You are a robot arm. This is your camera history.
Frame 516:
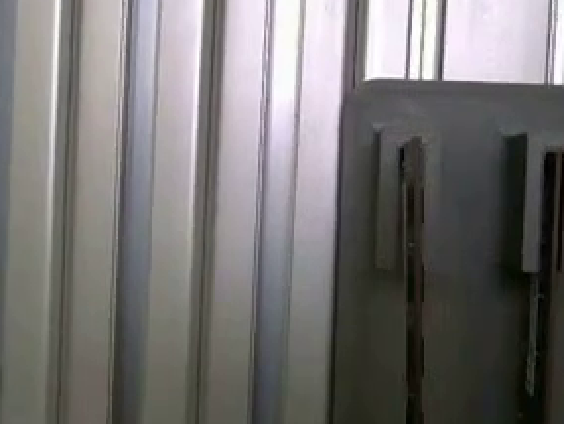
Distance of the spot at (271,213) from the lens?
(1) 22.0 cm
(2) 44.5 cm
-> (1) 22.0 cm
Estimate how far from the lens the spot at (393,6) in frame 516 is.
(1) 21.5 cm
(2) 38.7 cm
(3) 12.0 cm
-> (1) 21.5 cm
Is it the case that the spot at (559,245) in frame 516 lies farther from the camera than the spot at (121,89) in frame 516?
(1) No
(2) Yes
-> (1) No
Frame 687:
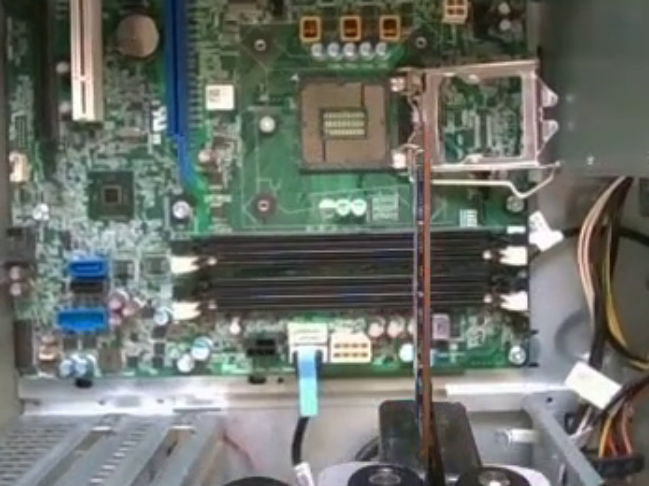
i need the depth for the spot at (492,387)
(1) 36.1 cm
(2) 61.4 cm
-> (1) 36.1 cm
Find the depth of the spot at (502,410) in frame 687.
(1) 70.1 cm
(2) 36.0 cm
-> (2) 36.0 cm
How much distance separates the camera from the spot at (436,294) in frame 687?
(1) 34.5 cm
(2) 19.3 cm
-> (1) 34.5 cm
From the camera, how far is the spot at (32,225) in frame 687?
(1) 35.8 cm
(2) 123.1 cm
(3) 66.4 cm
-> (1) 35.8 cm
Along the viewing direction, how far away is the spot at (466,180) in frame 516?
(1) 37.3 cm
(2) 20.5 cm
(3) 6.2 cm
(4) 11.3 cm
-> (2) 20.5 cm
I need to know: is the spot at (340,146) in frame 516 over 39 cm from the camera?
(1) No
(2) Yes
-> (1) No
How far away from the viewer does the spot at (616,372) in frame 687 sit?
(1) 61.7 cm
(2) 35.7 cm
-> (2) 35.7 cm
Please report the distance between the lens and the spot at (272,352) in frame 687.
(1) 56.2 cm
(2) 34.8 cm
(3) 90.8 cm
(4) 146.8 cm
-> (2) 34.8 cm
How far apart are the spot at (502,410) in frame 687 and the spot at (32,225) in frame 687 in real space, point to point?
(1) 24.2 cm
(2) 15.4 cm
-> (1) 24.2 cm
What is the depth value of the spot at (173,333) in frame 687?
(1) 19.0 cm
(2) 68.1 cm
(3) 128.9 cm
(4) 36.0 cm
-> (4) 36.0 cm
